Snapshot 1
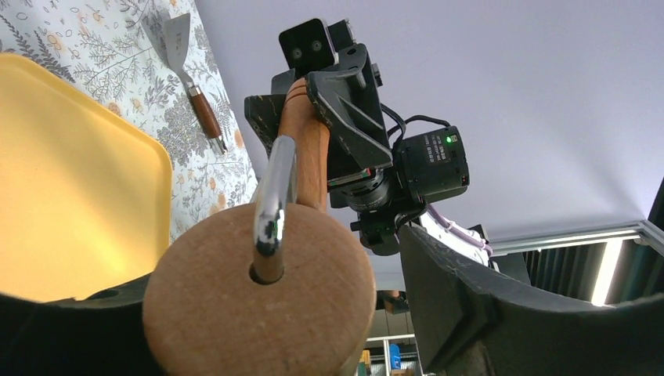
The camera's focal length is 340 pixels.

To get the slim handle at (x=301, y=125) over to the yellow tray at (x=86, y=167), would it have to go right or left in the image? left
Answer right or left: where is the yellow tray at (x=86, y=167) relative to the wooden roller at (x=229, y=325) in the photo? left
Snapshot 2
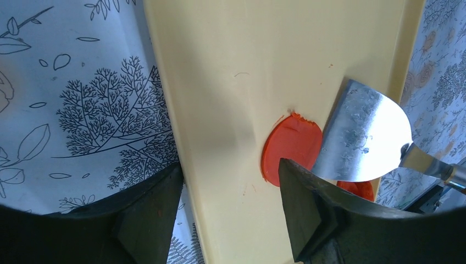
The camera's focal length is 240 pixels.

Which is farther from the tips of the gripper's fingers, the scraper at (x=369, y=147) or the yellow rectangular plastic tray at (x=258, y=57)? scraper
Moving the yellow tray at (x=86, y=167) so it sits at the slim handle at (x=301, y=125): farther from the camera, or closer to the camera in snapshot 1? closer
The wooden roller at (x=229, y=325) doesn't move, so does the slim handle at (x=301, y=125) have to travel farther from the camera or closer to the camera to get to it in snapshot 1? closer
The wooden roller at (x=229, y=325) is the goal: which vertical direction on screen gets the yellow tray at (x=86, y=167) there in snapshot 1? down
